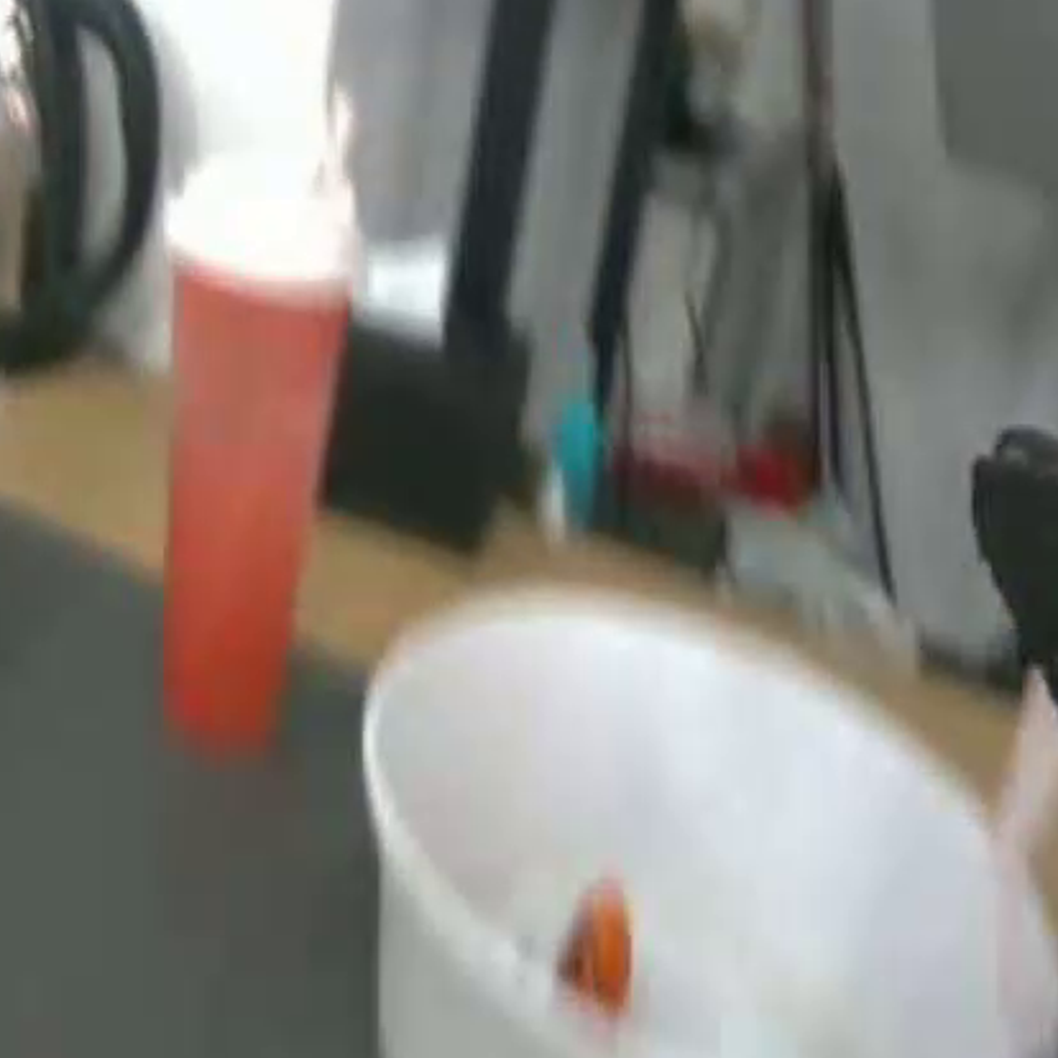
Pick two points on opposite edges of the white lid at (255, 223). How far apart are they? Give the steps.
Actual size ≈ 7.9 cm
Endpoints: (167, 223), (356, 223)
Apparent size = 356 - 167 = 189 px
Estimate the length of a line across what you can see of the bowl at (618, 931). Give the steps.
Actual size ≈ 21.1 cm
Endpoints: (382, 936), (1047, 924)
Apparent size = √((1047 - 382)² + (936 - 924)²) = 665 px
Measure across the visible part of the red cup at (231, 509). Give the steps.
Actual size ≈ 6.1 cm
Endpoints: (170, 501), (309, 521)
Apparent size = √((309 - 170)² + (521 - 501)²) = 140 px
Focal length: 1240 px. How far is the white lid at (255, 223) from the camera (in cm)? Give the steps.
Depth = focal length × actual size / apparent size = 1240 × 7.9 / 189 = 51.8 cm
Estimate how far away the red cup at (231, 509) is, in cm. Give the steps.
Depth = focal length × actual size / apparent size = 1240 × 6.1 / 140 = 54.0 cm
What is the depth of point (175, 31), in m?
0.910
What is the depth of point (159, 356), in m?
0.964
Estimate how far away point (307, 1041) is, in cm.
43.5
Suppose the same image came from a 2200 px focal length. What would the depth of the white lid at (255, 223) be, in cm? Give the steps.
Depth = focal length × actual size / apparent size = 2200 × 7.9 / 189 = 92.0 cm
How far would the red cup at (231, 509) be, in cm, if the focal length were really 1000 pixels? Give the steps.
Depth = focal length × actual size / apparent size = 1000 × 6.1 / 140 = 43.6 cm
